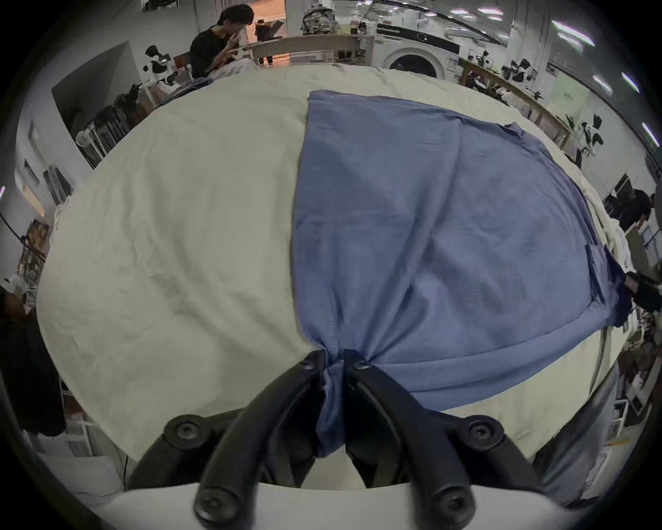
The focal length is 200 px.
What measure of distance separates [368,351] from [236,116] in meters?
0.369

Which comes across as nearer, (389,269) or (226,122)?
(389,269)

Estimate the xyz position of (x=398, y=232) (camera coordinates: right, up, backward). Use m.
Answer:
(0.062, 0.030, -0.174)

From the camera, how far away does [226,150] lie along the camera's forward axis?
18.9 cm

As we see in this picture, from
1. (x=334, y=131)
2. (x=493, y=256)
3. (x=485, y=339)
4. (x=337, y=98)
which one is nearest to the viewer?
(x=485, y=339)

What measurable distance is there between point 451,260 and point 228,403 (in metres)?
0.236

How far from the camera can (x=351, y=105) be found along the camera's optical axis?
0.246 m

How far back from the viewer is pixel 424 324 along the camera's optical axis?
150 mm

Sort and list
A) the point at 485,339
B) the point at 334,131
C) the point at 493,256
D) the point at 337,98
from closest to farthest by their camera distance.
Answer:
the point at 485,339 → the point at 493,256 → the point at 334,131 → the point at 337,98

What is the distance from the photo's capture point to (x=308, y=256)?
0.163 metres

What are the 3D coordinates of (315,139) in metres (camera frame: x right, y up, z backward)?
(-0.018, 0.141, -0.192)

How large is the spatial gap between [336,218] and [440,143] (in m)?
0.195

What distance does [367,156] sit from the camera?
0.185m

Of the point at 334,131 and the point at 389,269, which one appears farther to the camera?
the point at 334,131

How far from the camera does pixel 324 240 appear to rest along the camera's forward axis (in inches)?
6.61

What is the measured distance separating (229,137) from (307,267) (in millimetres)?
212

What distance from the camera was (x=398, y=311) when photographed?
15.5 centimetres

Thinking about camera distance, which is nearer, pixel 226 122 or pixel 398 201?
pixel 398 201

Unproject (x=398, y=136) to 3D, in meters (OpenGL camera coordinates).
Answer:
(0.085, 0.164, -0.206)

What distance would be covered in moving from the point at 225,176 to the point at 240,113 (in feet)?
0.602

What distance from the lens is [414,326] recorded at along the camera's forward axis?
151 millimetres

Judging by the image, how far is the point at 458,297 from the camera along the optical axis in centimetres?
16.5

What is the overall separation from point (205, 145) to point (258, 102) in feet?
0.496
